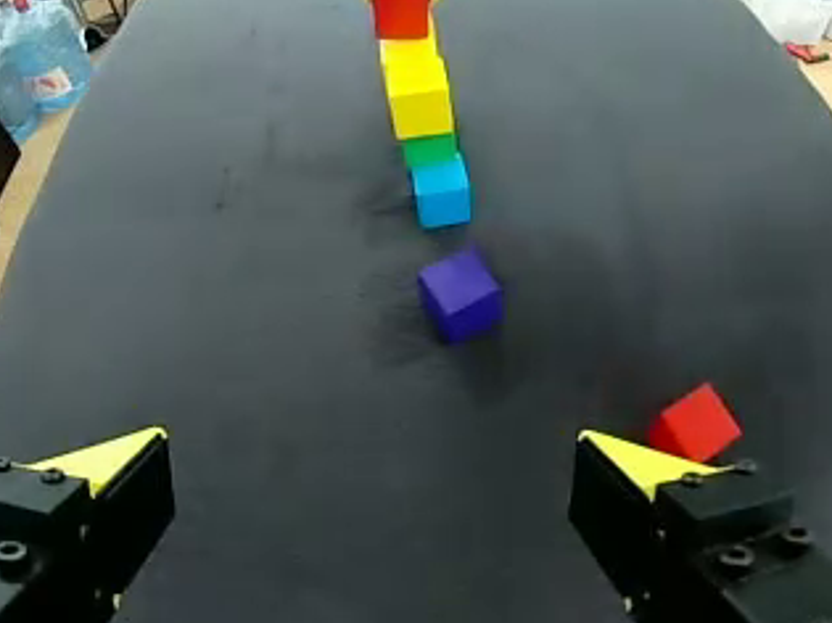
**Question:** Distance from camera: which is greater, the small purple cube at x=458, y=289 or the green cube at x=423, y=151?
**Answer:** The green cube is the more distant one.

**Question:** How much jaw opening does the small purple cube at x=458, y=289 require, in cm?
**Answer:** My estimate is 3.6 centimetres.

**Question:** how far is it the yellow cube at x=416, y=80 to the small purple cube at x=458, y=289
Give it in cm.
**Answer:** Somewhere around 10.8 centimetres.

